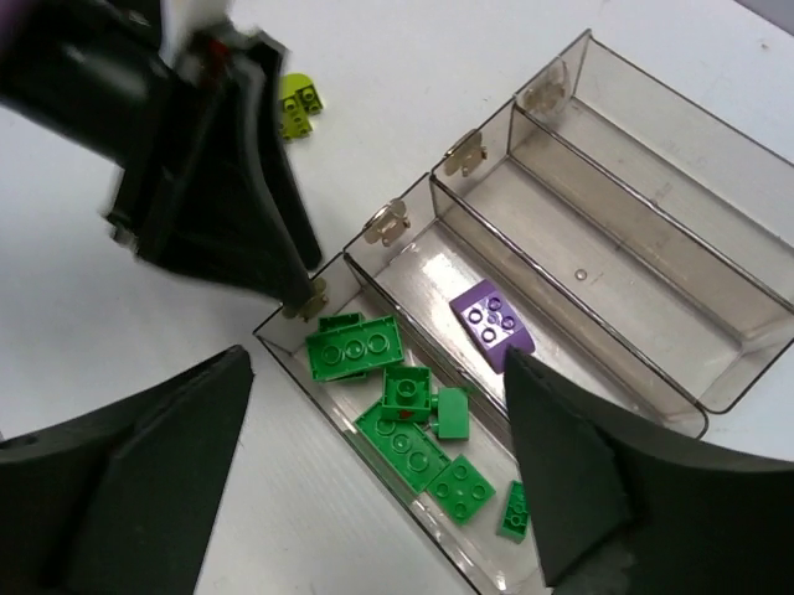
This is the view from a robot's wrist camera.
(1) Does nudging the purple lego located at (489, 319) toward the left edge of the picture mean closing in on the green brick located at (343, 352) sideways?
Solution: yes
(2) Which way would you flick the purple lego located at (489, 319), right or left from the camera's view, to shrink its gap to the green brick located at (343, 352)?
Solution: left
